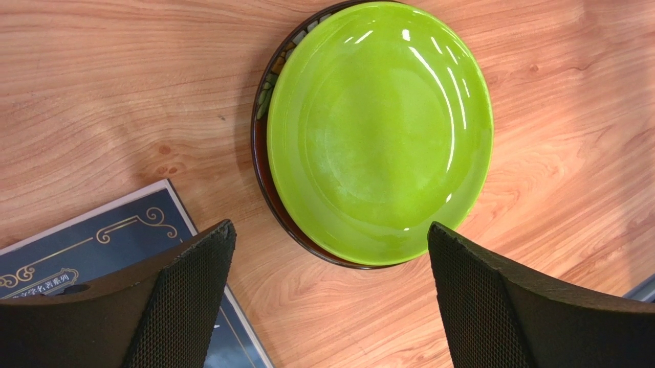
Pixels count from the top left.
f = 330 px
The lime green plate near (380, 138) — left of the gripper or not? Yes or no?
no

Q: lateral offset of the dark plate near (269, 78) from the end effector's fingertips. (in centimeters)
left by 3.1 centimeters

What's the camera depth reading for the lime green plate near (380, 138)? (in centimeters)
20.5 centimeters

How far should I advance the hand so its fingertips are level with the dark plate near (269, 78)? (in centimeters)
6.7 centimeters

